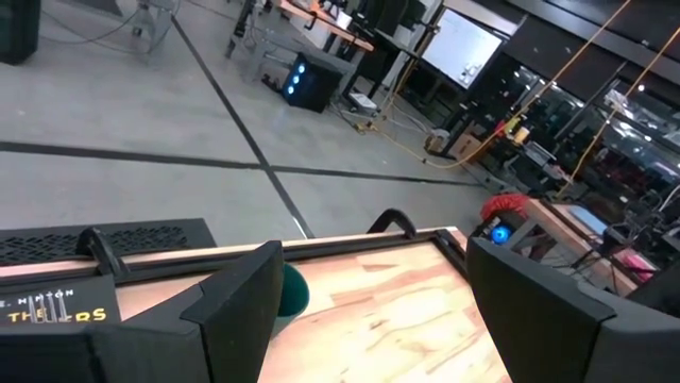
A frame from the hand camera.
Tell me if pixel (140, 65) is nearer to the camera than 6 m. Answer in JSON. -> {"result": true}
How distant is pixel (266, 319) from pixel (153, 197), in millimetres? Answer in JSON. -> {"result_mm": 1805}
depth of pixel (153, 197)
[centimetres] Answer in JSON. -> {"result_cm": 165.3}
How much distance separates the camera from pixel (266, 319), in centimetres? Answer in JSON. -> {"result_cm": 8.9}
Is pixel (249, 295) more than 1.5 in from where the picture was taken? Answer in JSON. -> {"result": true}
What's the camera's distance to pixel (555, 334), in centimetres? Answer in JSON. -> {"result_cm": 6.8}
